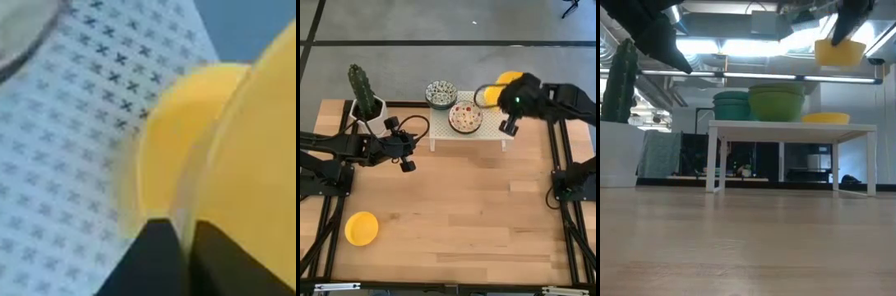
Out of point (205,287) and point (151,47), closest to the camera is point (205,287).
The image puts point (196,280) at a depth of 8.5 centimeters.
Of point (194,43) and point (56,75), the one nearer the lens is point (56,75).
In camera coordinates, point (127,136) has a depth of 32.9 centimeters.
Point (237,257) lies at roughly 8.8 centimeters from the camera.
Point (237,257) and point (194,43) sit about 29.6 centimeters from each other.
